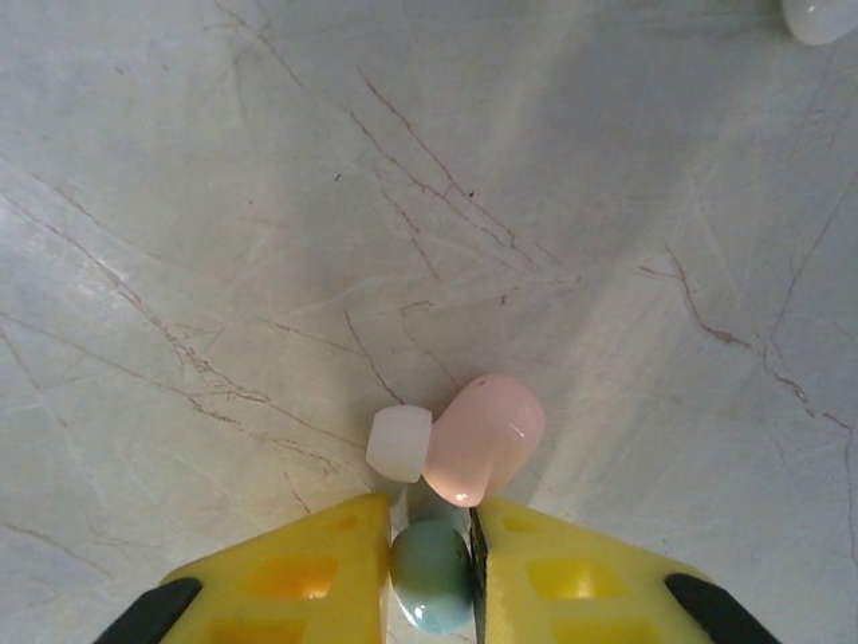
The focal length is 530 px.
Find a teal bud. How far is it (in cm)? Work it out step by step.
Location: (433, 577)
Endpoints: (392, 580), (470, 574)
Apparent span = √((470 − 392)² + (580 − 574)²) = 78 px
Real span ≈ 1.3 cm
Depth = focal length × real span ÷ apparent span = 530 × 1.3 ÷ 78 = 8.8 cm
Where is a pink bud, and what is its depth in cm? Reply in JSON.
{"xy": [480, 438], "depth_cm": 7.8}
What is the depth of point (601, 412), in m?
0.096
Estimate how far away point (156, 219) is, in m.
0.067
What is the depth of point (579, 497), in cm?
10.3
